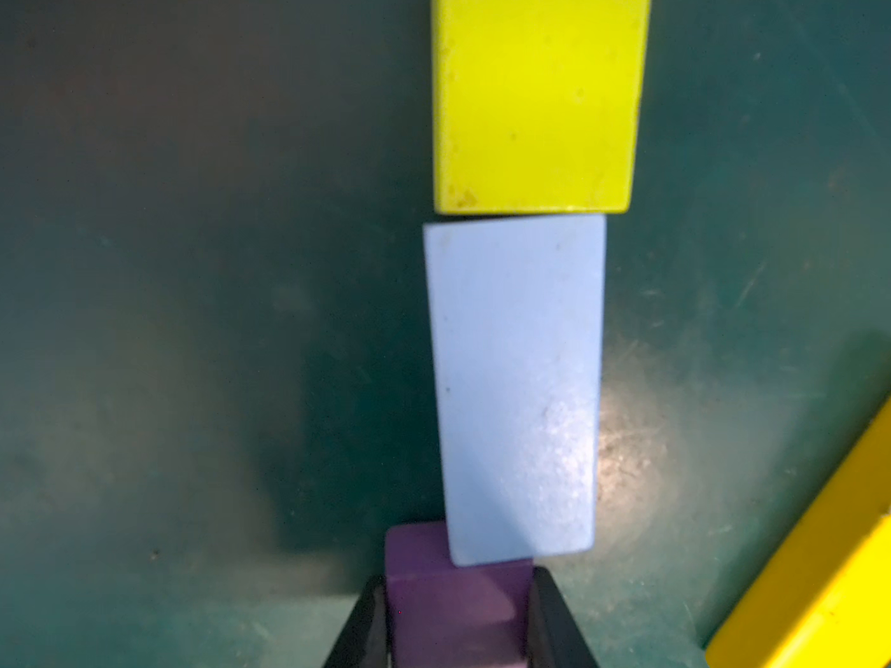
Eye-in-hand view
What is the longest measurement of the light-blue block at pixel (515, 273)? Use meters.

around 0.060 meters

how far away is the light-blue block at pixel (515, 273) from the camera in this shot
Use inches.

around 2.7 inches

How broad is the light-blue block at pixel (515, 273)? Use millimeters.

around 28 millimeters

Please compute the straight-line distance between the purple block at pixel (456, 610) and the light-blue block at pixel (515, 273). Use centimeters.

around 6.3 centimeters

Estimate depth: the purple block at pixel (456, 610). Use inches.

around 3.3 inches

